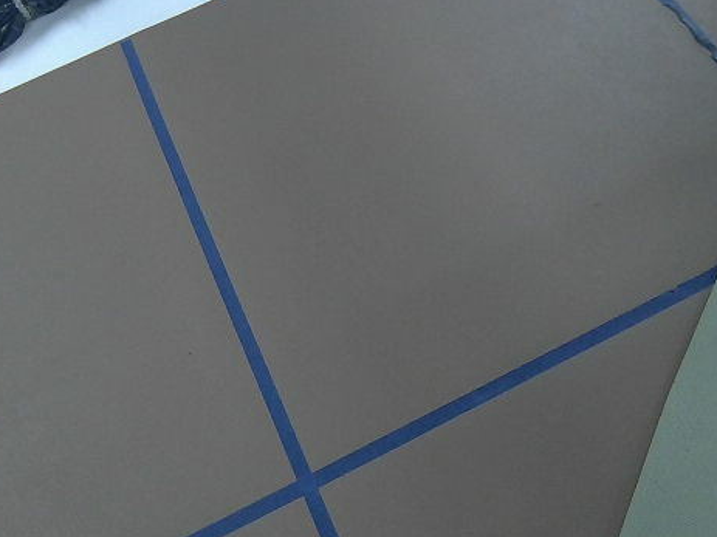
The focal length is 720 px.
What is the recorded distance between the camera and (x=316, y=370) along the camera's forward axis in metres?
0.478

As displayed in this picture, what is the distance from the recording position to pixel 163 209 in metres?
0.540

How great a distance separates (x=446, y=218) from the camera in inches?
19.97

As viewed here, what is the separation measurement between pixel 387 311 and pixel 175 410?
154 millimetres

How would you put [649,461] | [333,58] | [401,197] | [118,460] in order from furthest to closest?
[333,58] > [401,197] > [118,460] > [649,461]

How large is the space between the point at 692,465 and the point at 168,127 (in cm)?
43.9

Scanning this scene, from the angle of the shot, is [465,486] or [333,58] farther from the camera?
[333,58]

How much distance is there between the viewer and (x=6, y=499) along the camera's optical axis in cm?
47.1

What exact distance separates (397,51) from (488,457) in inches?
12.51

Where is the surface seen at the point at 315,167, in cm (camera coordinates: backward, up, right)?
(-53.7, 7.5, -3.2)

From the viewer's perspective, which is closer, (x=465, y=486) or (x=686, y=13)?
(x=465, y=486)

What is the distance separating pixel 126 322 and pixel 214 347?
0.068m

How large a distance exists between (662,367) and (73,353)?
0.391m

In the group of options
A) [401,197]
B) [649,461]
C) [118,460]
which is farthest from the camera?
[401,197]

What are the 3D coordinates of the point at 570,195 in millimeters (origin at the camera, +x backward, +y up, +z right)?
(-502, 51, 149)

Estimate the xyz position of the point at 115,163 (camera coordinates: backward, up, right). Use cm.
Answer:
(-56.1, 8.2, -18.8)

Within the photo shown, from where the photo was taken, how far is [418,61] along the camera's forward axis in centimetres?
56.1

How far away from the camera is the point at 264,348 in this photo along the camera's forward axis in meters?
0.488

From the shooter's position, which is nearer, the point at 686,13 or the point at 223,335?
the point at 223,335

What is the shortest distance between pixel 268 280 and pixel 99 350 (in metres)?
0.125

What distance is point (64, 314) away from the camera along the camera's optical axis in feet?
1.694

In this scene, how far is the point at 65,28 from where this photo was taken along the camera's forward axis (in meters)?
0.758

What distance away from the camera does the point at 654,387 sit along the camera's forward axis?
447mm
